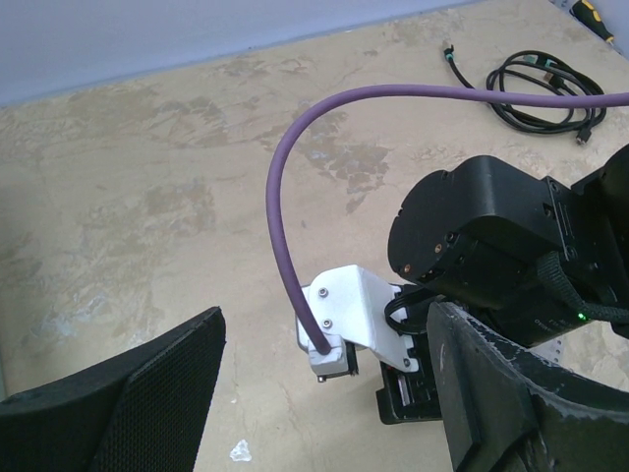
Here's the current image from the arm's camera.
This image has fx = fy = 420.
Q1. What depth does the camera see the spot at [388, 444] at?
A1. Approx. 0.350 meters

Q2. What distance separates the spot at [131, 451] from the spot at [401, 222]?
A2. Approx. 0.160 meters

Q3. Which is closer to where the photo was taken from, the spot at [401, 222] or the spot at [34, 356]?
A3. The spot at [401, 222]

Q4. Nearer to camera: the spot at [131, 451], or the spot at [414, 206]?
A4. The spot at [131, 451]

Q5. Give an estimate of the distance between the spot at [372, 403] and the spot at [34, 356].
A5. Approx. 0.308 meters

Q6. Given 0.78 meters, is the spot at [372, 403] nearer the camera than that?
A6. Yep

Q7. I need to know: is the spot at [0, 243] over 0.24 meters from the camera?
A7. Yep

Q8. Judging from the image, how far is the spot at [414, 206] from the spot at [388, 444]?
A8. Approx. 0.238 meters

